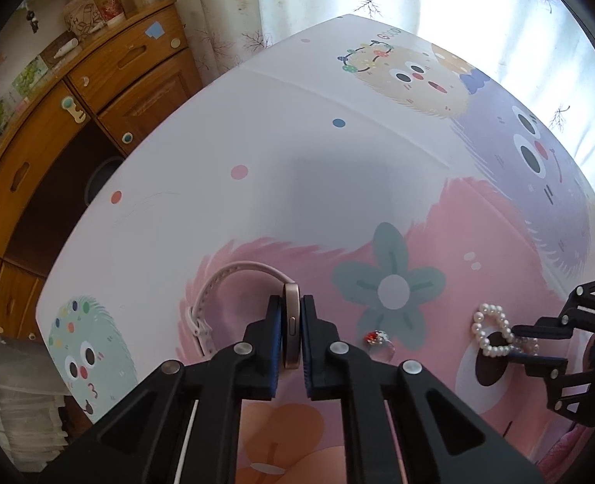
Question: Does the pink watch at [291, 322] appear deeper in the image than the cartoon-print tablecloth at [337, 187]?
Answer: No

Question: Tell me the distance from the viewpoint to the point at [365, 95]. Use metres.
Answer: Approx. 0.192 metres

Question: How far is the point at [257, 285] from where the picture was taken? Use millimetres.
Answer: Approx. 137 millimetres

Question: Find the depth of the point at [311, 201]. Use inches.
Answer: Approx. 6.1 inches

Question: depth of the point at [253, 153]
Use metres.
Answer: Approx. 0.168 metres

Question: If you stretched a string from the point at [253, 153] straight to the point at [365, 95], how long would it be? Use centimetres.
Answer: Approx. 12.7 centimetres

